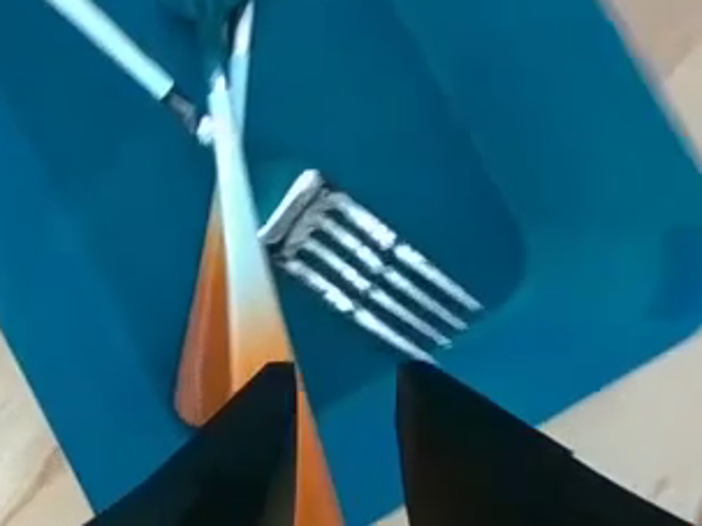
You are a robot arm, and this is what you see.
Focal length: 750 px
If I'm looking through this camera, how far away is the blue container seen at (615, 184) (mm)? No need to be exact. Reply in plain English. I'd estimate 169 millimetres.
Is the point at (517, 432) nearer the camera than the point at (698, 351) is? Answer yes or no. Yes.
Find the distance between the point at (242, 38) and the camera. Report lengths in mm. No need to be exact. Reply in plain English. The depth is 194 millimetres.
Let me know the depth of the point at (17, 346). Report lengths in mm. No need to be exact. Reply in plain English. Roughly 122 millimetres from the viewpoint.
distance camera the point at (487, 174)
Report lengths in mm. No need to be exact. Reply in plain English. The point at (487, 174) sits about 208 millimetres away.
